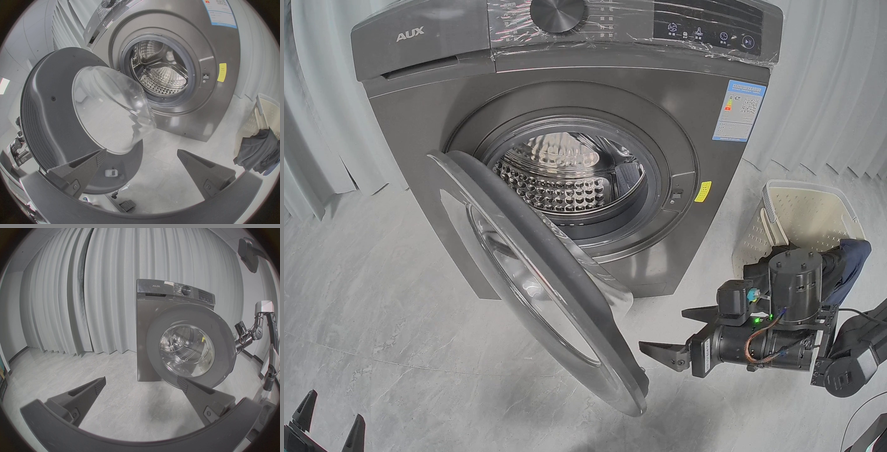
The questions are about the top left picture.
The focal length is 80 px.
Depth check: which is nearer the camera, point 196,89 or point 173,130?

point 196,89

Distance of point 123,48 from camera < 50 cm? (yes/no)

Yes.

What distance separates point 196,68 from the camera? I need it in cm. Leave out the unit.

16.7

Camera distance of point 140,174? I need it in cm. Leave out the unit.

44.9

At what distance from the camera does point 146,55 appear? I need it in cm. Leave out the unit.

49.0

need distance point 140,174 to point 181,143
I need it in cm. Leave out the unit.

36.5

